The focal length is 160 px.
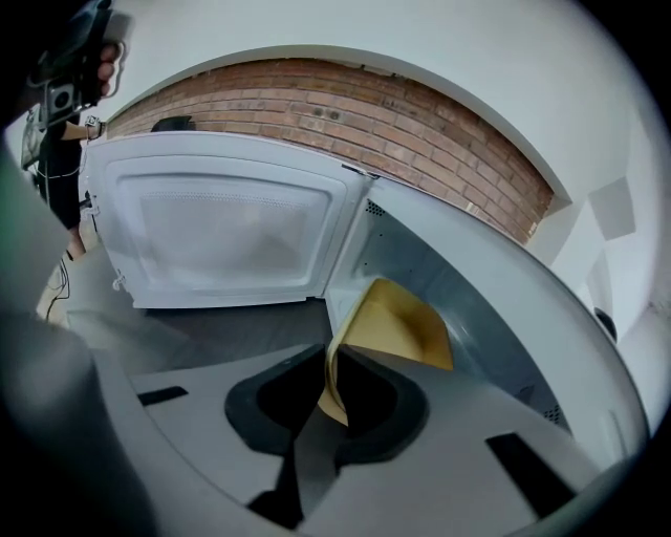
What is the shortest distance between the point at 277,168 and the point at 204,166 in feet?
0.296

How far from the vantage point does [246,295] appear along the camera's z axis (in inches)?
9.83

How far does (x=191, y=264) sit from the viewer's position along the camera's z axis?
0.196m

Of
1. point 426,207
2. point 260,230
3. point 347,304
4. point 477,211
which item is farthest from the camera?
point 477,211

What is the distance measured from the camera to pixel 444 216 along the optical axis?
0.090 m

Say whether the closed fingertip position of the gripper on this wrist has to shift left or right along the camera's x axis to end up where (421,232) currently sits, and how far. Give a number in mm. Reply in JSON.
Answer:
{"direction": "right", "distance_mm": 73}

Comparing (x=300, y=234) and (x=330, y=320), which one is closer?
(x=300, y=234)

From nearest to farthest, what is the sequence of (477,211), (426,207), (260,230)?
(426,207) → (260,230) → (477,211)

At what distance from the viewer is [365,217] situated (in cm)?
23.3

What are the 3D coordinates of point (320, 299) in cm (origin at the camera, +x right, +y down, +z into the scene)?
(-3.2, 6.8, 32.7)

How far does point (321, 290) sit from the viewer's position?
31.2cm

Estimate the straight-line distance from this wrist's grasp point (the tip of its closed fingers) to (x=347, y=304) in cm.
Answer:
18.6

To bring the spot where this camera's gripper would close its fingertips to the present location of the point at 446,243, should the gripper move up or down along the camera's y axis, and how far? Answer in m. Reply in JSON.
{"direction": "up", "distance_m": 0.068}

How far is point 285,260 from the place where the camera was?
0.820 feet

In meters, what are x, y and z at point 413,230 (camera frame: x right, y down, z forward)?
(0.065, -0.031, 0.122)

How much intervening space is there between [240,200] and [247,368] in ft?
0.637

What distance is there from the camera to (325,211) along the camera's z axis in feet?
0.717

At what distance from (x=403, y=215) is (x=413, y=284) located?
0.302 metres

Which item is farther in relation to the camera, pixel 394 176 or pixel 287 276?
pixel 394 176

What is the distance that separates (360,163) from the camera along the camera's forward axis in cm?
56.3

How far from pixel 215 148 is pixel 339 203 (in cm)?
17.3

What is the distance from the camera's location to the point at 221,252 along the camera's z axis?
20.8 centimetres

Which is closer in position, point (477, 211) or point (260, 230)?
point (260, 230)

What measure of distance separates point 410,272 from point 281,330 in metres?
0.310

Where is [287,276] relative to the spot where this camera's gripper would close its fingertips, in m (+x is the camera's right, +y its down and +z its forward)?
(-0.076, -0.037, 0.161)

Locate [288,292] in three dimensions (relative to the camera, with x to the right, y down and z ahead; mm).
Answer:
(-86, 46, 283)

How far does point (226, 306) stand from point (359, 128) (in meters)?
0.713
